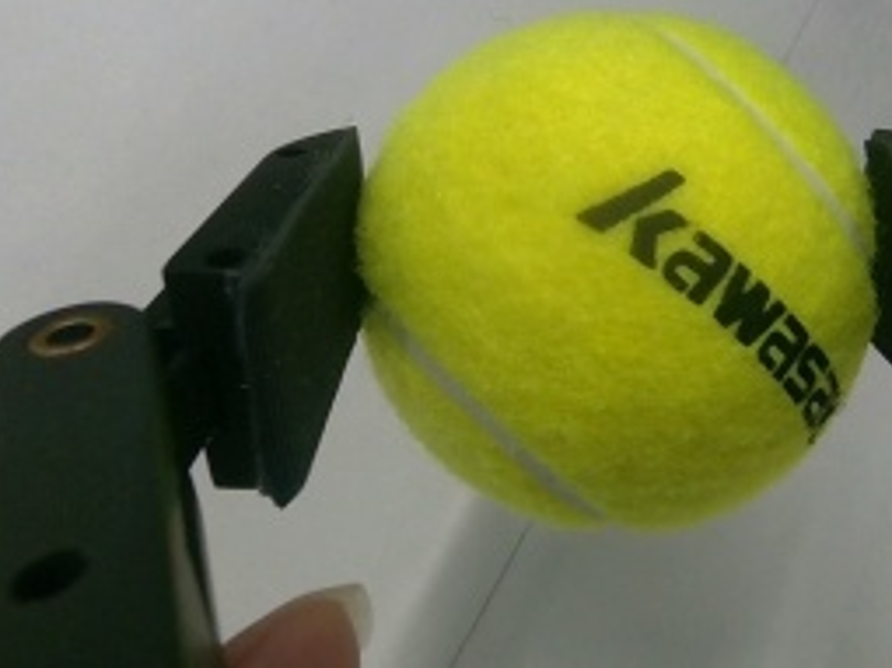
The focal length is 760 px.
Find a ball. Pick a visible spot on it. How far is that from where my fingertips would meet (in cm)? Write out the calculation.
Where the fingertips would meet: pixel (596, 215), depth ≈ 10.8 cm
Ball: pixel (617, 232), depth ≈ 6.6 cm
Ahead = object depth − fingertip depth = 6.6 − 10.8 = -4.2 cm
Right of the fingertips ≈ 0.0 cm
Down from the fingertips ≈ 0.3 cm
Total distance = √(ahead² + right² + down²) = √((-4.2)² + 0.0² + 0.3²) = 4.2 cm
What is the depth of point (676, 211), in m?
0.067
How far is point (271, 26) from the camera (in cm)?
24.0
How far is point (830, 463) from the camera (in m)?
0.185
